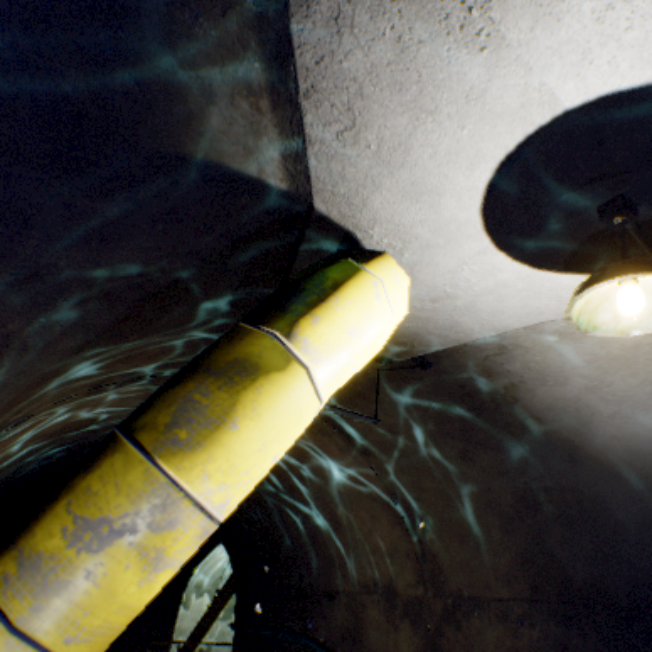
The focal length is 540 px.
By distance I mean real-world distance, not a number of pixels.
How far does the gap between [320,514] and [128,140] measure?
17.6 ft

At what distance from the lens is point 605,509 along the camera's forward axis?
3853 millimetres

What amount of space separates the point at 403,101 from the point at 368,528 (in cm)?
489

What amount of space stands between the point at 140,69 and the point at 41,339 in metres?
1.55

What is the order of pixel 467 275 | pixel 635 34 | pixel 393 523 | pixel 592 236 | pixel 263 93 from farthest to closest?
pixel 393 523 > pixel 467 275 > pixel 592 236 > pixel 263 93 > pixel 635 34

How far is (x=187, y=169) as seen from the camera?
2.36 metres

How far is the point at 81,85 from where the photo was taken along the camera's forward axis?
6.28 feet

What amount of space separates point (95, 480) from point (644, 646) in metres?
4.07

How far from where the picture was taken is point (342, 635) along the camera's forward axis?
20.2ft

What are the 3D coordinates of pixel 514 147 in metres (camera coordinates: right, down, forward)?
(0.73, -0.68, 2.14)

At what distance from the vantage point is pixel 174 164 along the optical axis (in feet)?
7.60

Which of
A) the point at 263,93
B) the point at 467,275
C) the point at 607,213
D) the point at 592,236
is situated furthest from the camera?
the point at 467,275

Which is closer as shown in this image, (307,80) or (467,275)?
(307,80)

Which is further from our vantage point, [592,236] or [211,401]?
[592,236]

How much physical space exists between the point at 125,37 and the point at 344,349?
1.23 metres

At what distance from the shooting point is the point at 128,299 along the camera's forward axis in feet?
9.95

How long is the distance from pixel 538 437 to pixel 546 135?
2.61 m

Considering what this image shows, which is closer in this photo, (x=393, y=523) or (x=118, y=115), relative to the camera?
(x=118, y=115)

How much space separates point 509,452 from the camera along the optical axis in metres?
4.18

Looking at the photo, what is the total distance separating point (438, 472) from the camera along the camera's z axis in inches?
186

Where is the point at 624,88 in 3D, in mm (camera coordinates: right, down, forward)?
(1008, -789, 1878)

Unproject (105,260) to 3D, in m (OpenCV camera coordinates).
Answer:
(-1.04, -0.30, 2.63)

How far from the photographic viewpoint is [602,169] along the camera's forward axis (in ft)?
7.17
